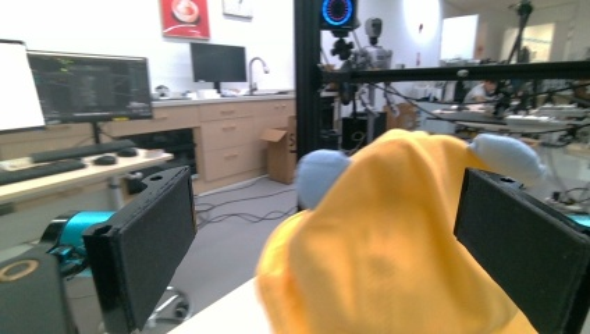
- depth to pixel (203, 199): 9 feet
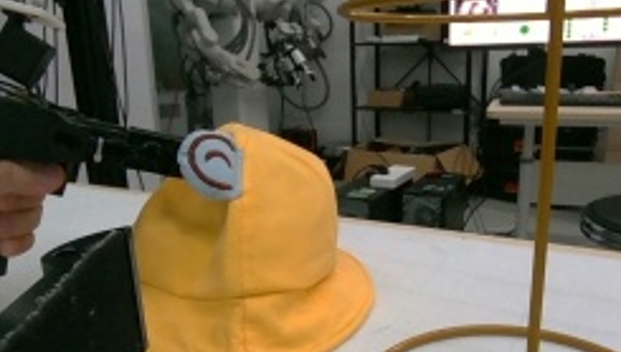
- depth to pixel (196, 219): 1 foot
